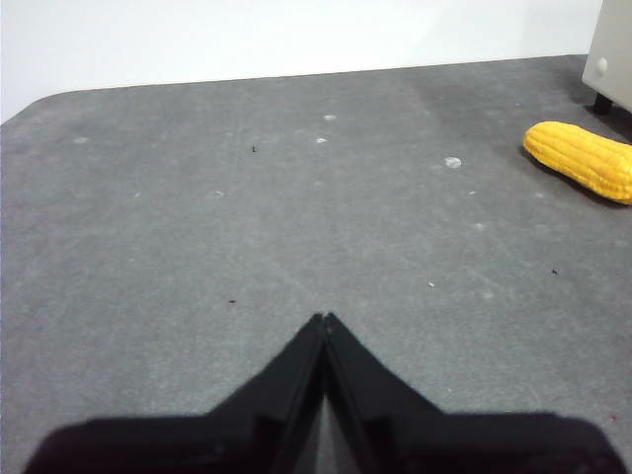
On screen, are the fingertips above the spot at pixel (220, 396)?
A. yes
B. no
A
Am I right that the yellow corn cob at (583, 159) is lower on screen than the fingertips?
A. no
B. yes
A
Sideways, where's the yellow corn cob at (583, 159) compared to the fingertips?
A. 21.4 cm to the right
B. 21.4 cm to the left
A
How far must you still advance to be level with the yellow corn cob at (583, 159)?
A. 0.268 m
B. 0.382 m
A
